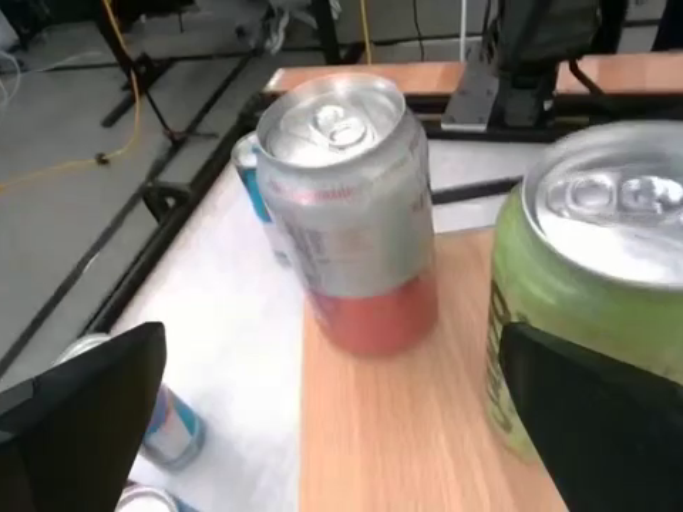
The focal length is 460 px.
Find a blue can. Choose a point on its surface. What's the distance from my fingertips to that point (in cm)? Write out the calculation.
Where the fingertips would meet: pixel (328, 341), depth ≈ 11.0 cm
Blue can: pixel (175, 433), depth ≈ 35.2 cm
Ahead = object depth − fingertip depth = 35.2 − 11.0 = 24.2 cm
Right of the fingertips ≈ -9.5 cm
Down from the fingertips ≈ 11.4 cm
Total distance = √(ahead² + right² + down²) = √(24.2² + (-9.5)² + 11.4²) = 28.4 cm
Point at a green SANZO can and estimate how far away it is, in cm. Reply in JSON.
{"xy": [615, 242], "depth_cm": 10.2}
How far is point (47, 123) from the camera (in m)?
3.02
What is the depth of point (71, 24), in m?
4.13
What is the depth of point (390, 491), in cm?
19.3
